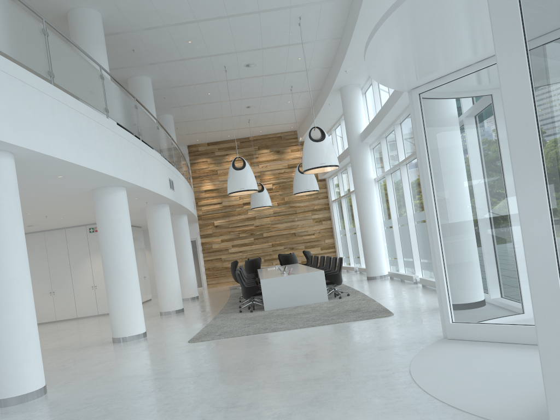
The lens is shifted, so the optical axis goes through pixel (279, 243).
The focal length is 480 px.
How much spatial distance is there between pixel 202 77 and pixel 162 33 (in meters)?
3.09

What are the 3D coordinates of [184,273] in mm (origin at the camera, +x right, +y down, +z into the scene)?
(-3391, 1070, 17231)

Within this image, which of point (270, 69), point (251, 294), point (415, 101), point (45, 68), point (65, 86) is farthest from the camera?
point (270, 69)

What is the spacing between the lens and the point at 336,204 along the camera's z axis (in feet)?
73.1

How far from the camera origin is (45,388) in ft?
20.3

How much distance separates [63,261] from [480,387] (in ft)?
49.3

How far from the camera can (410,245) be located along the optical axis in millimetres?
12882

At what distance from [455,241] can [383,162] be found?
907 cm

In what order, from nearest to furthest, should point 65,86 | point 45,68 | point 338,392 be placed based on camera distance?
point 338,392 → point 45,68 → point 65,86

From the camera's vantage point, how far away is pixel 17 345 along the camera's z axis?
586cm

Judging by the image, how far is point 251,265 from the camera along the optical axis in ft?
59.7

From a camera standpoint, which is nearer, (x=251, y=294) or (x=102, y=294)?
(x=251, y=294)

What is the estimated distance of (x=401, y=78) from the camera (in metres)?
5.51

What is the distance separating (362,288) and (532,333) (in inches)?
314

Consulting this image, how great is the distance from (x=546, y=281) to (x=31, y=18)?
23.4 ft

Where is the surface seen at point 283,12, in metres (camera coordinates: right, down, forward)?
(0.08, -5.26, 11.03)

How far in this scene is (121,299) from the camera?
377 inches

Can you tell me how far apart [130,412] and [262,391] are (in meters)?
1.33

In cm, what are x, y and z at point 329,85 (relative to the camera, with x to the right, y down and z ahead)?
(159, -509, 1561)

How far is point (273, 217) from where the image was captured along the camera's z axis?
2250 cm

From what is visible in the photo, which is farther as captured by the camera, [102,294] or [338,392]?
[102,294]

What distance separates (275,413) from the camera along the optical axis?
4.21 meters

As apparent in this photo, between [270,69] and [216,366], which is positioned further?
[270,69]
